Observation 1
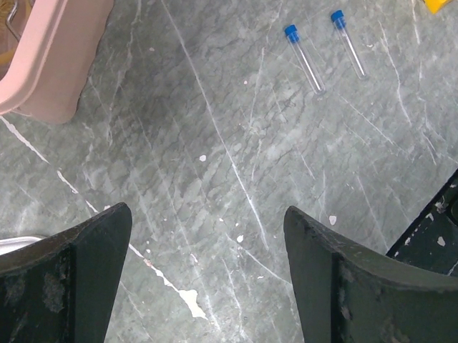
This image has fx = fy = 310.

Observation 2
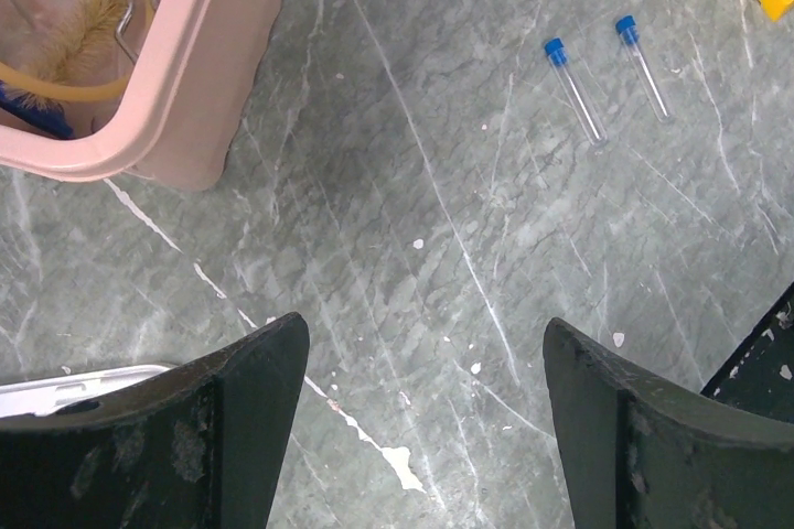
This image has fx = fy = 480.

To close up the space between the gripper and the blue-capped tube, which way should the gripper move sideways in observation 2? right
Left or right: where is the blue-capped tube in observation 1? right
